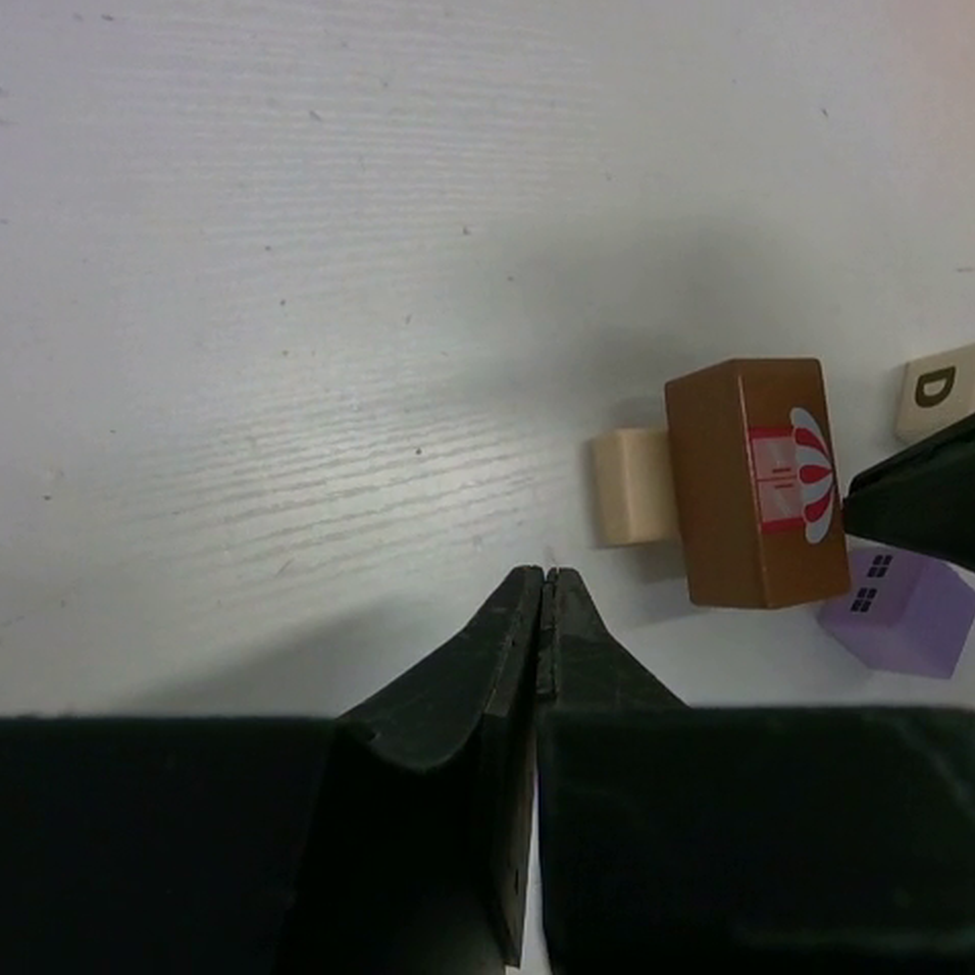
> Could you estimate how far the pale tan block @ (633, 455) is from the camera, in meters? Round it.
Around 0.20 meters
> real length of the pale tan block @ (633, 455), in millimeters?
Around 29 millimeters
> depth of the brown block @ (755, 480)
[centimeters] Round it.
Around 18 centimeters
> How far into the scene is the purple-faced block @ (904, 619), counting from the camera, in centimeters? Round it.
Around 23 centimeters
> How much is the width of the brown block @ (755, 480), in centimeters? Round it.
Around 4 centimeters
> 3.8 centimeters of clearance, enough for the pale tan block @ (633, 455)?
Yep
